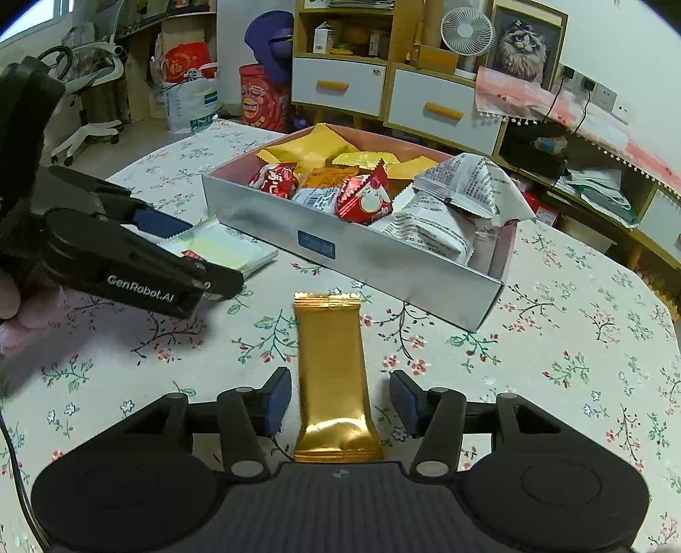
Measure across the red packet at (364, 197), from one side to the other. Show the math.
Actual span ≈ 3.2 cm
Opposite edges: (354, 176), (376, 220)
Apparent span = √((376 - 354)² + (220 - 176)²) = 49 px
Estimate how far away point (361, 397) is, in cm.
13.5
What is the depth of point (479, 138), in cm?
81.6
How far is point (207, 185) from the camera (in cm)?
24.5
